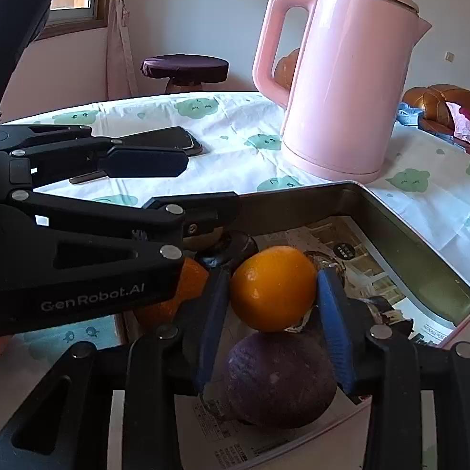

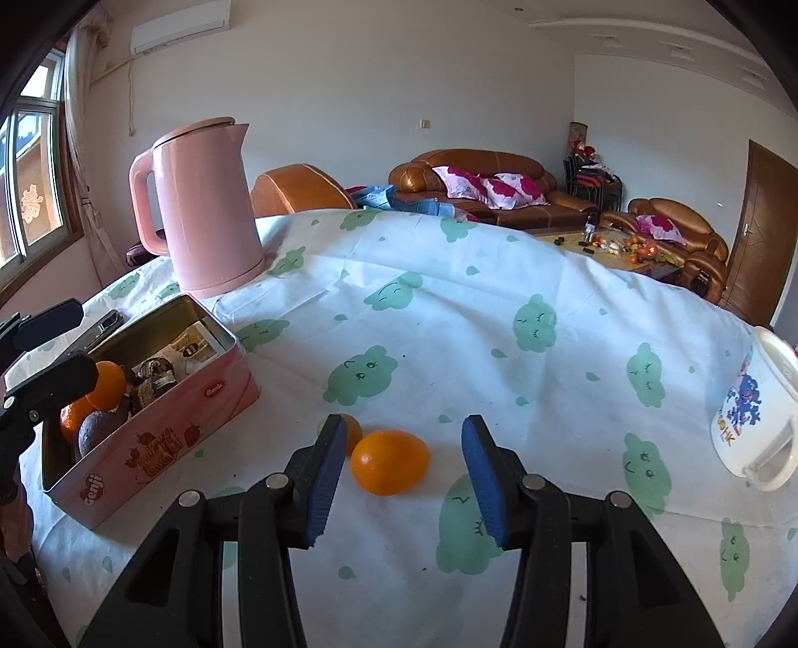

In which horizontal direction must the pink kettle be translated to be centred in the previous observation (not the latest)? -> Left
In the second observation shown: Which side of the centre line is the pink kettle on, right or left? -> Left
